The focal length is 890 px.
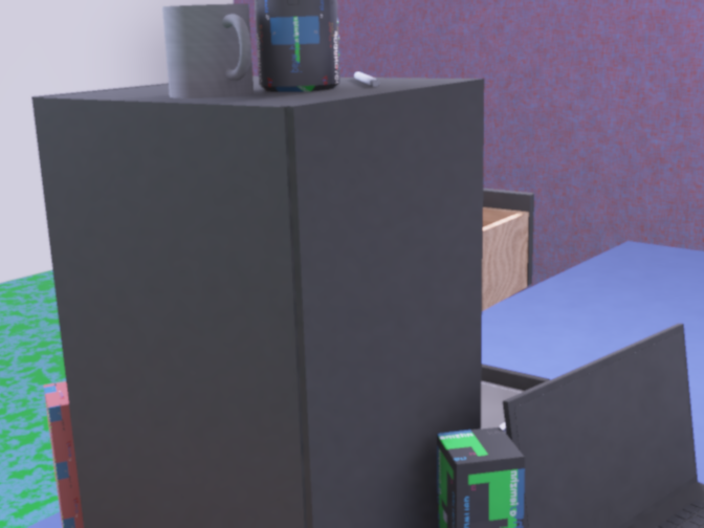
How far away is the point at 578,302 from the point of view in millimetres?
2008

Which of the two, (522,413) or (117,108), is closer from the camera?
(117,108)

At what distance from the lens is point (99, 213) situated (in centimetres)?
87.4

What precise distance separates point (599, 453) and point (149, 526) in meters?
0.525

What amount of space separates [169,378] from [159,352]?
0.027m

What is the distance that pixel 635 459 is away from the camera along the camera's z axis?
1.112 m

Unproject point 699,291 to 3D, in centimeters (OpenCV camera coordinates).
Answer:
(79.4, 6.4, 205.7)

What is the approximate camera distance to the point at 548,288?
6.936 feet

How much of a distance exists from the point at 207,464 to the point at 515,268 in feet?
1.534

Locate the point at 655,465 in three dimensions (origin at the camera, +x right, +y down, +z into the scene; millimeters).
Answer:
(385, 256, 1141)

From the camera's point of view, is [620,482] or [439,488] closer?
[439,488]

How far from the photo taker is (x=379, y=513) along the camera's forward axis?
88.8 centimetres

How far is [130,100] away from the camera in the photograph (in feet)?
2.690

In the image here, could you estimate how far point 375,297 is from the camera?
32.67 inches

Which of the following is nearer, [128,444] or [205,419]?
[205,419]

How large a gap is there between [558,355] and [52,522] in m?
0.960

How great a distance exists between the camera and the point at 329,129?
74.1 centimetres
